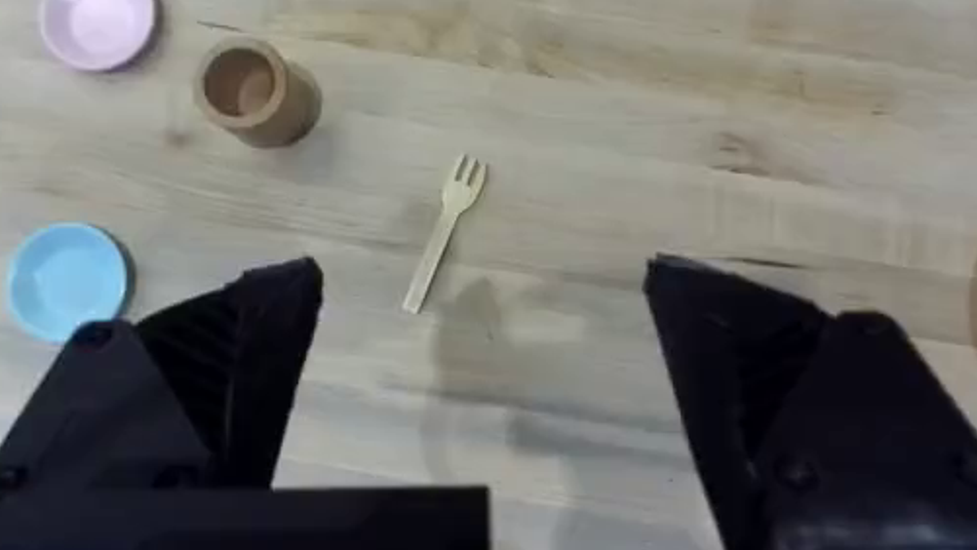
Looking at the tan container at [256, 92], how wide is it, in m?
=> 0.053 metres.
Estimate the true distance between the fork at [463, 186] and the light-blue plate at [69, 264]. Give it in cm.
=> 26.9 centimetres.
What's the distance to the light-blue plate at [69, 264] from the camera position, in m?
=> 0.478 metres.
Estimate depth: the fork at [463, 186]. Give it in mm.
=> 479 millimetres.
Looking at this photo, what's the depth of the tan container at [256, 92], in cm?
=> 47.1 centimetres.
